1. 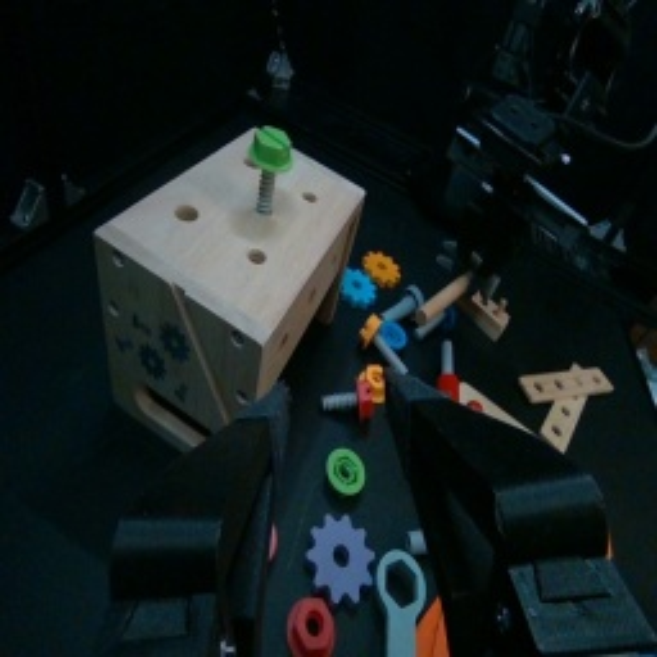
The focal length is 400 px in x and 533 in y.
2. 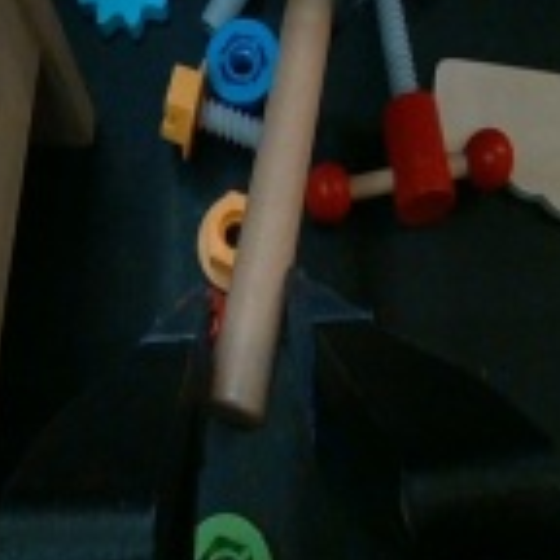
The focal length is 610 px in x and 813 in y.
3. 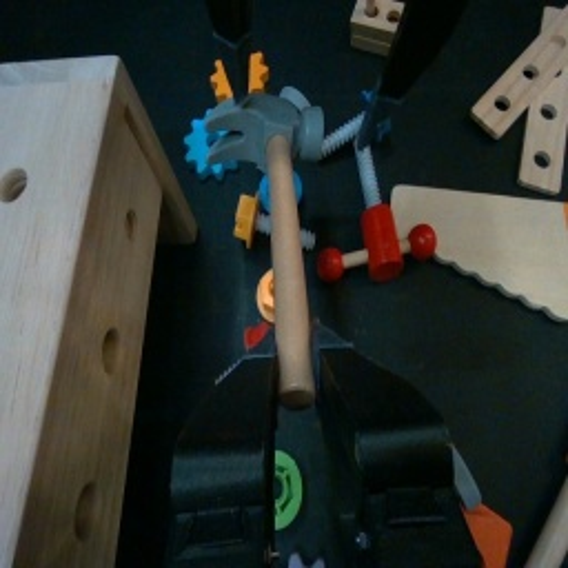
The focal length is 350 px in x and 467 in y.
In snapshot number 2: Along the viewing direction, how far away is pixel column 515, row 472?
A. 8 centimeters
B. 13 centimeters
A
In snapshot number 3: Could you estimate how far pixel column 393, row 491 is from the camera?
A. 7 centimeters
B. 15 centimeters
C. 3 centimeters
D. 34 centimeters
A
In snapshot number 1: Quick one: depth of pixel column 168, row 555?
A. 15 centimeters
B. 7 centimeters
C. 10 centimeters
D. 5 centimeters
B
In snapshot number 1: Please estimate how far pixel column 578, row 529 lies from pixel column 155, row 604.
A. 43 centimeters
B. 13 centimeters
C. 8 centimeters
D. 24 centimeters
C
